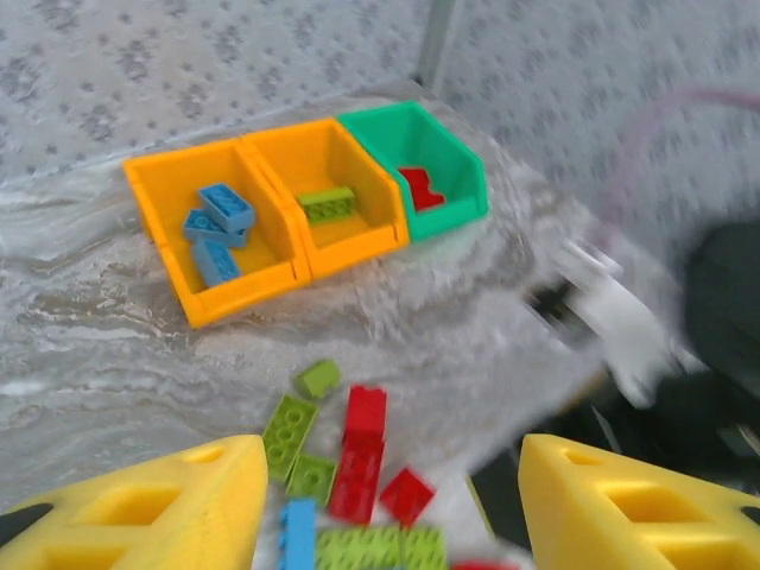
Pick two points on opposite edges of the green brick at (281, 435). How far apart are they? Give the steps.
Physical size ~ 3.3 cm
Edges: (266, 428), (302, 445)
Size in pixels = sqrt((302 - 266)**2 + (445 - 428)**2) = 40 px
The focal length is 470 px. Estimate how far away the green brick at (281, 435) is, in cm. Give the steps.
Depth = focal length * physical size / size in pixels = 470 * 3.3 / 40 = 38.8 cm
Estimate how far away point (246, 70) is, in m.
0.631
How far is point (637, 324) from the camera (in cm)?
23.0
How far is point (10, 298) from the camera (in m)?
0.426
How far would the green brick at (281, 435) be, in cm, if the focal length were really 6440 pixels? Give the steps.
Depth = focal length * physical size / size in pixels = 6440 * 3.3 / 40 = 531.3 cm
